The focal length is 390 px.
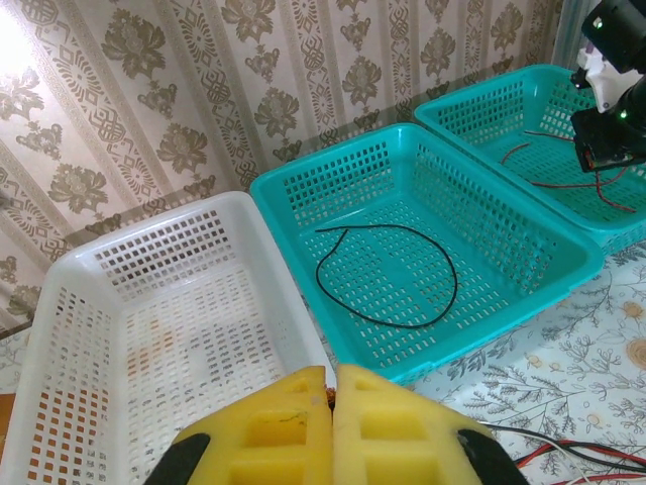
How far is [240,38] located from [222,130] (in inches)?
4.73

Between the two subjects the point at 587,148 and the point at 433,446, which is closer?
the point at 433,446

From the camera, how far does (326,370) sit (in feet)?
1.036

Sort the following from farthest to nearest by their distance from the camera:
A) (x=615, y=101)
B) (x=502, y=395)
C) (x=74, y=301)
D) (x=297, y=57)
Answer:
(x=297, y=57)
(x=74, y=301)
(x=615, y=101)
(x=502, y=395)

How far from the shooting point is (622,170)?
55.2 centimetres

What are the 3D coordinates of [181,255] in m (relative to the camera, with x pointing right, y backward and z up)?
(-0.202, -0.546, -0.017)

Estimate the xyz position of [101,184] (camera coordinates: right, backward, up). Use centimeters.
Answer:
(-29.6, -51.4, 7.7)

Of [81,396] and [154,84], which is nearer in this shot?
[81,396]

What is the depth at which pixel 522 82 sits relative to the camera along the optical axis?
2.138 ft

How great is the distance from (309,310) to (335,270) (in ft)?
0.530

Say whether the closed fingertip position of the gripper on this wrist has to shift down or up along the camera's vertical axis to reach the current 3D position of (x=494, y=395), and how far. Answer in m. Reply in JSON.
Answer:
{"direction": "down", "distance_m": 0.115}

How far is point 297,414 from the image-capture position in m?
0.072

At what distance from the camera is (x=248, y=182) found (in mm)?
609

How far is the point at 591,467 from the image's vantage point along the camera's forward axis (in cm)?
32.6

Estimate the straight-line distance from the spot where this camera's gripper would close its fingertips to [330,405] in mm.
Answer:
22

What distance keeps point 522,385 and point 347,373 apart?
370 millimetres

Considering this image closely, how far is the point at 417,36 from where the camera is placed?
1.952ft

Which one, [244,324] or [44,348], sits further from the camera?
[244,324]

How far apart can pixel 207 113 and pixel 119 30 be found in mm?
132

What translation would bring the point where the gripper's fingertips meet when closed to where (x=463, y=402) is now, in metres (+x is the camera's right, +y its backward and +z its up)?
(0.132, -0.288, -0.121)

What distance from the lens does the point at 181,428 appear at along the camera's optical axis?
409 millimetres

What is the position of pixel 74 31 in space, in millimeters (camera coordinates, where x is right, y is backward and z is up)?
(-269, -415, 225)

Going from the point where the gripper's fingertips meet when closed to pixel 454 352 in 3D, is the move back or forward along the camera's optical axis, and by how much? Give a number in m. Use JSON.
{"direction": "forward", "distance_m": 0.215}

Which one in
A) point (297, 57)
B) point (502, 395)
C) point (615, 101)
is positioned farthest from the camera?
point (297, 57)

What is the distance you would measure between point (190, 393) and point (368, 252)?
0.934 ft

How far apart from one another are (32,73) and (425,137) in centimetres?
47.4

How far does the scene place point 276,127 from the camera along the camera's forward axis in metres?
0.578
